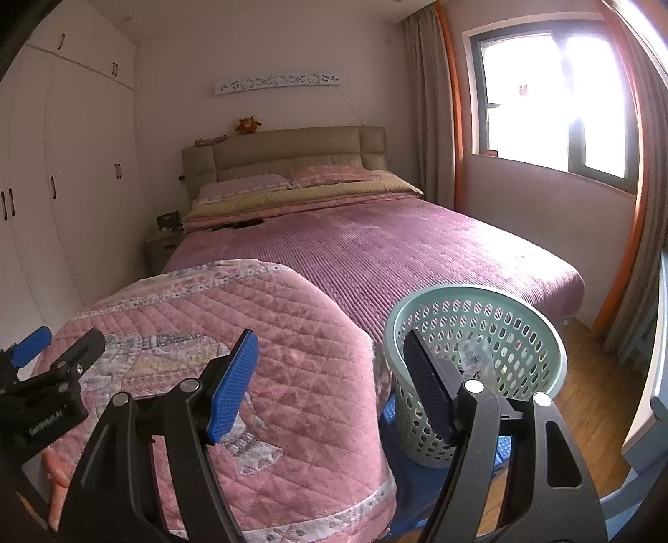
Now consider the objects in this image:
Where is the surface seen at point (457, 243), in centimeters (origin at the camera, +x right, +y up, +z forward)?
(54.1, 12.5, 103.5)

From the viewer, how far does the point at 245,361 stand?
0.328ft

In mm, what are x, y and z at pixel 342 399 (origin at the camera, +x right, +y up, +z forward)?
(7, -113, 209)

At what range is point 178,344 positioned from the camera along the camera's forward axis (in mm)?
292

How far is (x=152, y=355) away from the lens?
0.271 metres

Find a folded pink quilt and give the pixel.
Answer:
(234,334)

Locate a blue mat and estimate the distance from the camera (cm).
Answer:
(417, 472), 34.2 cm

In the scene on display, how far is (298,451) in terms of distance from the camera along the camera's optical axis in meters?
0.166

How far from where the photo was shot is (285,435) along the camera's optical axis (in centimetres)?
18.0

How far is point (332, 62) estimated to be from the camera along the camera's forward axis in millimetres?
1919

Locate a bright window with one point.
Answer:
(550, 104)

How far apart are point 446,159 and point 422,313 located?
2.188 meters

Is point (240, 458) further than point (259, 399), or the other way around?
point (259, 399)

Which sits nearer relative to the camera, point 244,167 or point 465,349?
point 465,349

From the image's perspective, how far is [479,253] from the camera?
924mm

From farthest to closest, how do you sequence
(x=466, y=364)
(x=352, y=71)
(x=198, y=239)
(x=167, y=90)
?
(x=352, y=71), (x=167, y=90), (x=198, y=239), (x=466, y=364)

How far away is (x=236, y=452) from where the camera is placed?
163mm

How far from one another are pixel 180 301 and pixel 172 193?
88.76 inches

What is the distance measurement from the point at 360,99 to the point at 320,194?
1.373 meters

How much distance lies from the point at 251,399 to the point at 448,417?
19.9cm

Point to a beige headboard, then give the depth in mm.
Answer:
(284, 150), 2068 mm

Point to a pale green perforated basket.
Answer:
(476, 351)

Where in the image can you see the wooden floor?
(585, 417)
